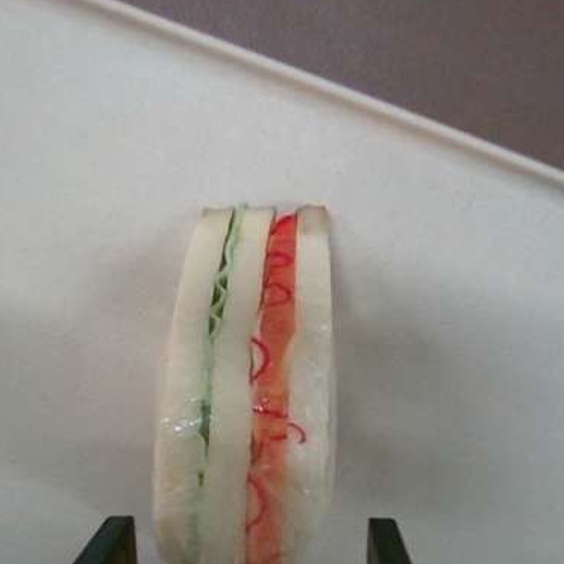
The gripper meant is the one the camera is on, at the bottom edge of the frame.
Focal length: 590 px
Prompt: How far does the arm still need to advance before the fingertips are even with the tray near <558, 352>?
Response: 0.075 metres.

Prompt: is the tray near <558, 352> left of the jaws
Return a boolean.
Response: False

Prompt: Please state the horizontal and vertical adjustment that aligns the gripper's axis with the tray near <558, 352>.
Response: 0.115 metres to the right and 0.040 metres up.

